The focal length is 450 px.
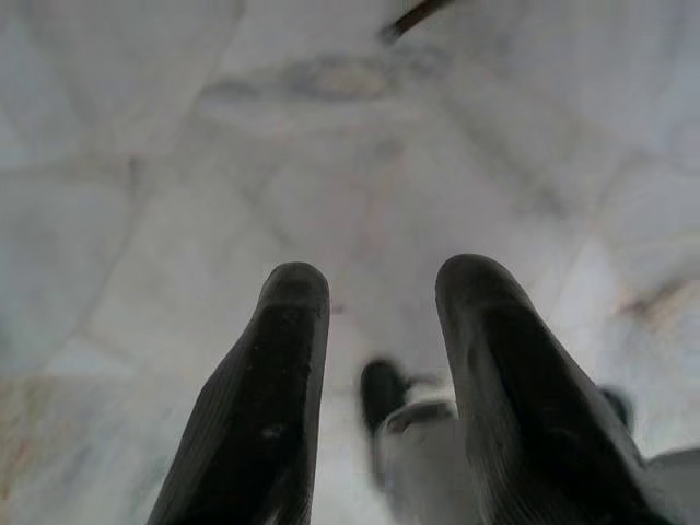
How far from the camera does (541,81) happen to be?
74.9cm

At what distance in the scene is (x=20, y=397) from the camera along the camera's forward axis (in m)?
0.63

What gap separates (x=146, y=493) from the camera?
625 mm

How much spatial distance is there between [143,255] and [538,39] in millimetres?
749

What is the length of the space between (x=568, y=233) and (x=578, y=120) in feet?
0.68

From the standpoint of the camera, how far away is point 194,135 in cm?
67.0

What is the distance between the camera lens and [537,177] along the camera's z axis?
0.68 m

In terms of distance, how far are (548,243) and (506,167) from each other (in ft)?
0.43

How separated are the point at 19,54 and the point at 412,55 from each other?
2.435 feet

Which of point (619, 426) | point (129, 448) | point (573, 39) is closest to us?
point (619, 426)

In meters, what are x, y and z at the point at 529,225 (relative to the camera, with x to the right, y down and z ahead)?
(0.263, -0.046, 0.663)

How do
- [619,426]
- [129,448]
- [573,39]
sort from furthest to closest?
[573,39] → [129,448] → [619,426]

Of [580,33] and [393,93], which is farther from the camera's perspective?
[580,33]

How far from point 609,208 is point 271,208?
513 millimetres

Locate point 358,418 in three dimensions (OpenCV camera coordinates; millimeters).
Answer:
(4, 235, 636)

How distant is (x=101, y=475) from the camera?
0.63m

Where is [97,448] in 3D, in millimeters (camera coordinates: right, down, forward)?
(-372, 279, 628)

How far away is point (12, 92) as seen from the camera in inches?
31.41

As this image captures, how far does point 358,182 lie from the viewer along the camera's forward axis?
25.80 inches

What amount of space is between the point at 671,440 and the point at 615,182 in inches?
15.57

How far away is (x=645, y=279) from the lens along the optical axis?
66.2 cm

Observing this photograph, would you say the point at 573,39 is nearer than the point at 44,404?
No

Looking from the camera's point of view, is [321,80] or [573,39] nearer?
[321,80]
